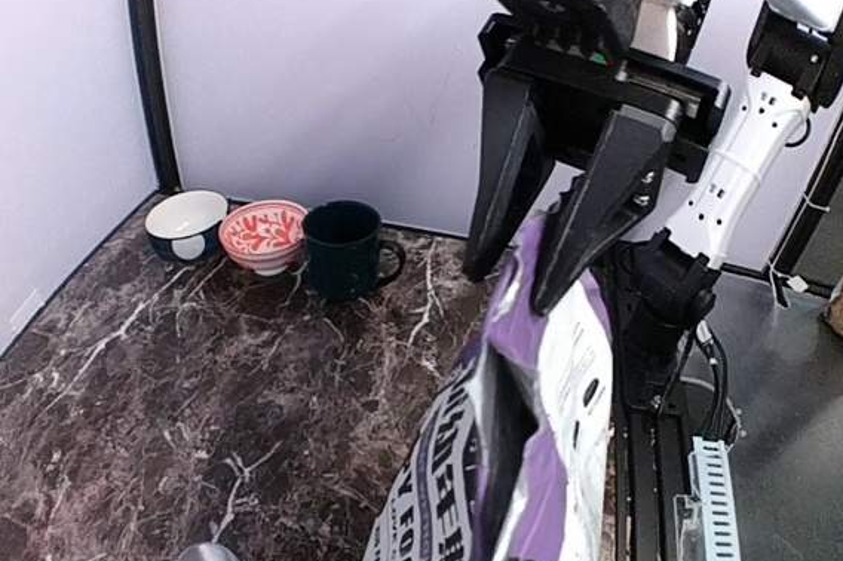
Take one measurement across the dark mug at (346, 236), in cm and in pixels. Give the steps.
Physical span ≈ 11.3 cm
Endpoints: (333, 203), (368, 292)
Span in the image = sqrt((368 - 333)^2 + (292 - 203)^2) = 96 px
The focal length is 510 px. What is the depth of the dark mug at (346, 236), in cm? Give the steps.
Distance from the camera = focal length * physical span / span in the image = 510 * 11.3 / 96 = 60.0 cm
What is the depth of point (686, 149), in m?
0.194
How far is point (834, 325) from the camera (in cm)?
62.7
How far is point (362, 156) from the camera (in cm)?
70.5
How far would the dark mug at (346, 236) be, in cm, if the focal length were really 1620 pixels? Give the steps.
Distance from the camera = focal length * physical span / span in the image = 1620 * 11.3 / 96 = 190.7 cm
